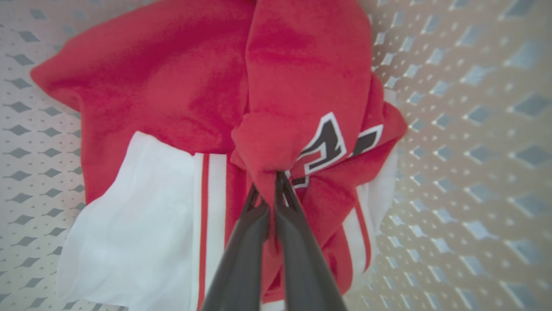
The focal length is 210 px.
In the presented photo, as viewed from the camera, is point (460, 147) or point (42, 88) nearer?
point (460, 147)

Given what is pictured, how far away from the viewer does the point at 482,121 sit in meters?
0.07

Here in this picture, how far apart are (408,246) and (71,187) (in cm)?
21.3

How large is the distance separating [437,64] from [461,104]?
0.063ft

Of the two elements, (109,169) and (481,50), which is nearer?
(481,50)

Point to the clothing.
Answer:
[172, 86]

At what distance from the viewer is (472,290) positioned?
0.08 meters

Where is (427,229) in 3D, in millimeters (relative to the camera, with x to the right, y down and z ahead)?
(75, 40, 101)

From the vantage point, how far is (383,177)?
133 mm

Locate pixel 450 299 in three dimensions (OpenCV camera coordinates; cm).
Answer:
(7.6, 6.5, 8.6)

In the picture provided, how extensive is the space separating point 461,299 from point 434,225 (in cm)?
3.0

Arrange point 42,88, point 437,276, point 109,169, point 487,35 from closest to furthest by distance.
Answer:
point 487,35, point 437,276, point 42,88, point 109,169

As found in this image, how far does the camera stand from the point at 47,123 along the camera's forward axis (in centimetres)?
12.0

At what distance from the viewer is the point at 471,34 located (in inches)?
2.67

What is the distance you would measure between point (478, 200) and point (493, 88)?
0.04 meters

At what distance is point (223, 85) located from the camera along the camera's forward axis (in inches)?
5.45

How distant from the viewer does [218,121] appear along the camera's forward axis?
14.5cm

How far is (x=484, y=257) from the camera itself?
2.88 inches
